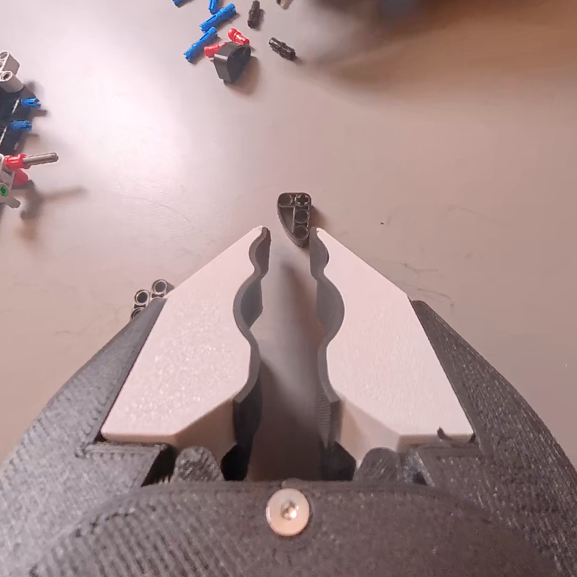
the surface at column 359, row 462 observed depth ... 8 centimetres
the surface at column 240, row 318 observed depth ... 9 centimetres
the worktop at column 512, row 208 observed depth ... 15 centimetres
